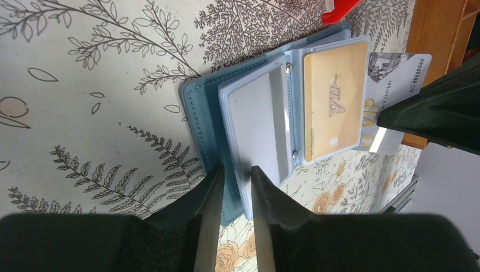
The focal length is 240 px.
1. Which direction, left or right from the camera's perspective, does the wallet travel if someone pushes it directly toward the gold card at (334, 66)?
Right
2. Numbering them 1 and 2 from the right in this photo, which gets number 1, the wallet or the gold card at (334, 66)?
The gold card
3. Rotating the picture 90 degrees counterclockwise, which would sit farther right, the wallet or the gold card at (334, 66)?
The wallet
